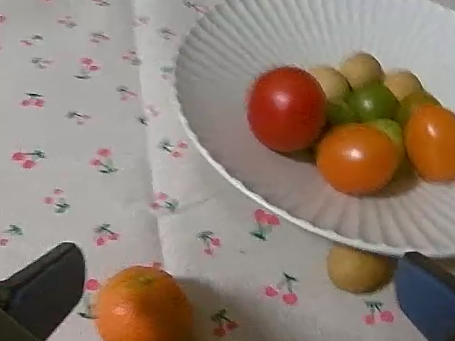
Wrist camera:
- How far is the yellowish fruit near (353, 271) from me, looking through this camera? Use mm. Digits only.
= 209
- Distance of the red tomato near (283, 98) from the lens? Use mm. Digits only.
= 224
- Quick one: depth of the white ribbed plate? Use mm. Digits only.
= 319
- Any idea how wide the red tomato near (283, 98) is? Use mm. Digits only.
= 34
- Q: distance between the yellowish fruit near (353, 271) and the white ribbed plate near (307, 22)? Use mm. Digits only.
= 168
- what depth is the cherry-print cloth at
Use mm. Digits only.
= 276
